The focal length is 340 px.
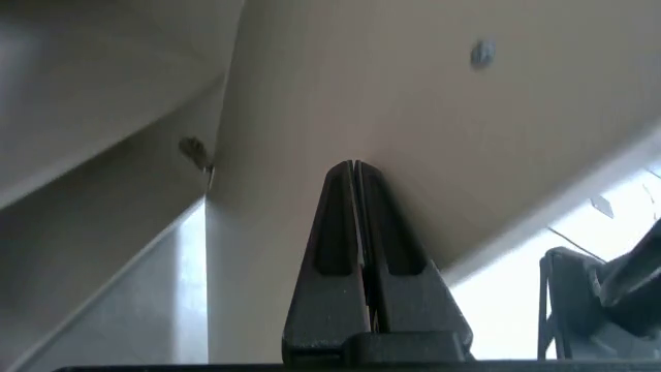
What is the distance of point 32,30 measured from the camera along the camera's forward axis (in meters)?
0.377

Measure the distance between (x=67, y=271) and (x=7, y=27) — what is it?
0.322m

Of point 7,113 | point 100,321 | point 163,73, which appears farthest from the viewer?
point 100,321

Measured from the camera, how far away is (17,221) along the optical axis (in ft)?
1.595

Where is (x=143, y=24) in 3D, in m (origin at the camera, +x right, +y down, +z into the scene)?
(-0.248, -0.217, 0.433)

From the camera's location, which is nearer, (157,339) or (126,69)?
(126,69)

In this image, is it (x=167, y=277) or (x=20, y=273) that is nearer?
(x=20, y=273)

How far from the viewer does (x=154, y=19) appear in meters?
0.433

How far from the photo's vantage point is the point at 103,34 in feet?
1.348

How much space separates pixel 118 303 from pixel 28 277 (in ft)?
0.490

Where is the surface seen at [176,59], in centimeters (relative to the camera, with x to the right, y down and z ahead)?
(-20.5, -17.1, 43.7)

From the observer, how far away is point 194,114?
1.656ft

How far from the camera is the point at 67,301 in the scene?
465 millimetres

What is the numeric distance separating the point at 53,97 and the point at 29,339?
0.328 metres

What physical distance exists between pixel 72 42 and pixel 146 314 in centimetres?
44.3

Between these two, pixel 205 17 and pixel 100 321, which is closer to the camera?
pixel 205 17

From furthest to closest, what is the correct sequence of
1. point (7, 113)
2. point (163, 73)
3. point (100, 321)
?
point (100, 321) > point (163, 73) > point (7, 113)

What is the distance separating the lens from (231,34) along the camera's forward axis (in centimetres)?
41.0

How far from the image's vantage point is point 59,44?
37.7 cm

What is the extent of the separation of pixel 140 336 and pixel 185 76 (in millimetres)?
443

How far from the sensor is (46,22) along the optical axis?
395mm

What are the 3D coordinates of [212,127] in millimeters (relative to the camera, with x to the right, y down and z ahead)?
(-182, -94, 509)
